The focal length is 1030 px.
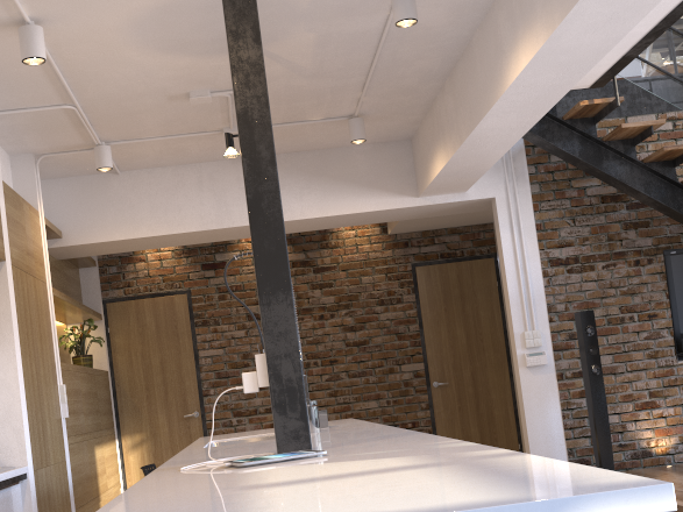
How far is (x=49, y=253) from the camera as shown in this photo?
7.76 m

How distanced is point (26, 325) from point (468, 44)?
2967 mm

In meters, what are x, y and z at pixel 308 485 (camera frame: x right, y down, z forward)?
(-0.06, 0.42, 1.85)

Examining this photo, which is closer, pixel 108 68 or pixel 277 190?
pixel 277 190

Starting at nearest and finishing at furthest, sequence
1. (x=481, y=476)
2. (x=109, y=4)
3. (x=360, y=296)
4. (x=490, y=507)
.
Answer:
1. (x=490, y=507)
2. (x=481, y=476)
3. (x=109, y=4)
4. (x=360, y=296)

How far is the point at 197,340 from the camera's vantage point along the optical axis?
9283mm

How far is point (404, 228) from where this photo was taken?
9.31 meters

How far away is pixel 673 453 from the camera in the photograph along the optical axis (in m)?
7.72

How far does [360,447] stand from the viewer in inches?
111

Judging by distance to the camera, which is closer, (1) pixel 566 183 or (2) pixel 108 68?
(2) pixel 108 68

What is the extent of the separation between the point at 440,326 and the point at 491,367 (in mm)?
601

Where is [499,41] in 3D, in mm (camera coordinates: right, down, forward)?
(774, -1048, 5174)

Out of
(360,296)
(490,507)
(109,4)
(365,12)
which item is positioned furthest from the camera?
(360,296)

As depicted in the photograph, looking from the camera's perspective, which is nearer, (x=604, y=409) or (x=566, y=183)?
(x=604, y=409)

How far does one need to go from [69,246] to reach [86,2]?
3328 mm

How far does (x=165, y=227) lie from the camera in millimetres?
7637

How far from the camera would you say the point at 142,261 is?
933cm

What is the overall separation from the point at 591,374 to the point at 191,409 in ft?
12.0

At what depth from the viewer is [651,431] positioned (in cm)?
773

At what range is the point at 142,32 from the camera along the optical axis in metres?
4.96

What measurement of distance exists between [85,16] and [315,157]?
3.28m

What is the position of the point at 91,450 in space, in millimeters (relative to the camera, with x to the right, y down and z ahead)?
(-1874, 1458, 7599)

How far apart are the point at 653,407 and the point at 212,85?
4154 millimetres
